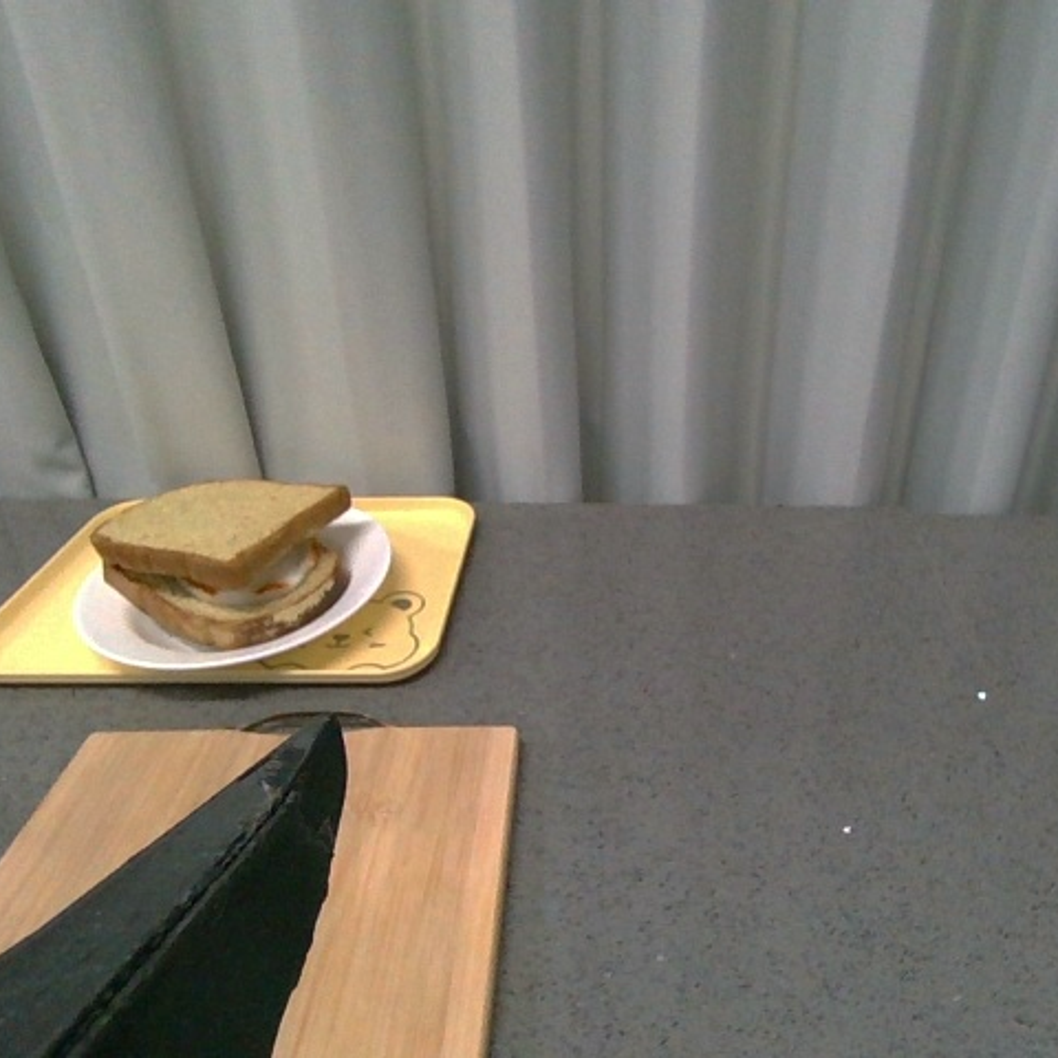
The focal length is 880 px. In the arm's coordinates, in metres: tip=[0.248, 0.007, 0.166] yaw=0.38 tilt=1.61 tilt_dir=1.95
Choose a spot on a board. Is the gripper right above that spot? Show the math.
Board: at (406, 880)
Spot straight below the gripper: below the picture
Offset right in the picture ≈ -0.110 m
Offset up in the picture ≈ 0.197 m
Picture right, in the arm's axes = (cos(yaw), sin(yaw)) = (cos(0.38), sin(0.38)) = (0.929, 0.371)
Picture up, in the arm's axes = (-sin(yaw), cos(yaw)) = (-0.371, 0.929)
Move = offset right × picture right + offset up × picture up = -0.110 × (0.929, 0.371) + 0.197 × (-0.371, 0.929) = (-0.175, 0.142) m
Goal = tip + move = (0.248, 0.007) + (-0.175, 0.142) = (0.073, 0.149) m
Distance to move = √((-0.175)² + 0.142²) = 0.225 m
Lined up (within 0.02 m)? 0.225 ≥ 0.02, so no
